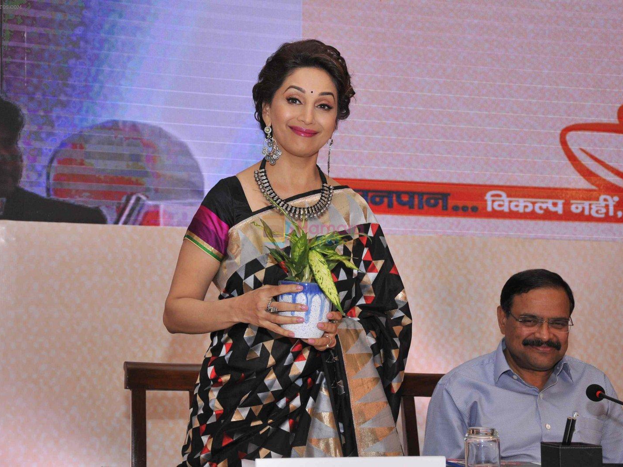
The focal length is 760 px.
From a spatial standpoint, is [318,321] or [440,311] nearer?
[318,321]

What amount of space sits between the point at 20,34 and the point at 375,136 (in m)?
1.57

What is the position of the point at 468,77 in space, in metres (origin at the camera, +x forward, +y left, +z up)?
(3.58, -0.74, 0.74)

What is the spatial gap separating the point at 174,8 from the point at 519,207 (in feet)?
5.95

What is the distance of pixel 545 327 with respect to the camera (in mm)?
2663

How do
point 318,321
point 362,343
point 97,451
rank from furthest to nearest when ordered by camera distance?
point 97,451, point 362,343, point 318,321

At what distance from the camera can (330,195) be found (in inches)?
87.2

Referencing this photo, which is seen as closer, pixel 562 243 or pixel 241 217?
pixel 241 217

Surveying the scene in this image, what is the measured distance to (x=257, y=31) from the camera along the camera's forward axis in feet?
11.0

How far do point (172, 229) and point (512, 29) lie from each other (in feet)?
6.15

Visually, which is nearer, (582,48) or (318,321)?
(318,321)

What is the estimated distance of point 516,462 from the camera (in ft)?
6.09

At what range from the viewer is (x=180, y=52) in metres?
3.29

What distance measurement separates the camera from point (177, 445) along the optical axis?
3.23 meters

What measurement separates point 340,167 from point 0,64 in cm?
148

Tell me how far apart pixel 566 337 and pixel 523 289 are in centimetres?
22

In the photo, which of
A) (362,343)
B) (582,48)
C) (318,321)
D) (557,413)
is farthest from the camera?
(582,48)

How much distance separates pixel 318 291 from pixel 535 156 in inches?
91.5

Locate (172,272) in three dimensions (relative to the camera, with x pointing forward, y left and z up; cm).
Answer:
(322, 59, -17)

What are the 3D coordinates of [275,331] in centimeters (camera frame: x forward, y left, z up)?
(170, 8, -22)

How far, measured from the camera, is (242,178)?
2.18 meters

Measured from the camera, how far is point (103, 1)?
10.6 ft

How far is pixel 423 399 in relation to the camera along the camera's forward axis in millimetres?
3510
